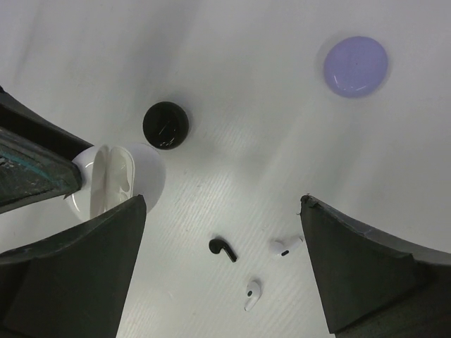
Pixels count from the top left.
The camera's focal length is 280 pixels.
**right of the claw: the white earbud @ (254, 290)?**
Yes

**How far off is the lilac puck from whoever took this picture (centimetres)? Tell me briefly.**
About 22.0 cm from the camera.

**Robot, is the black earbud @ (216, 244) under 30 cm from your finger tips?**
Yes

**Is the lilac puck sitting left or right of the fingertips? Tell me briefly.**
Right for the lilac puck.

